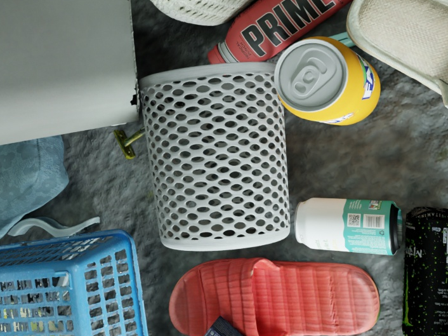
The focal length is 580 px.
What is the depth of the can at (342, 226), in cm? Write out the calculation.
Opposite edges: (295, 220), (402, 227)
Physical size: about 11.3 cm
Size in the image = sqrt((402 - 295)^2 + (227 - 220)^2) = 107 px
Distance from the camera = focal length * physical size / size in the image = 580 * 11.3 / 107 = 61.3 cm
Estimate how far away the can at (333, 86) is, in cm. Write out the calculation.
Opposite edges: (274, 81), (379, 81)
Physical size: about 10.7 cm
Size in the image = 379 - 274 = 105 px
Distance from the camera = focal length * physical size / size in the image = 580 * 10.7 / 105 = 59.1 cm
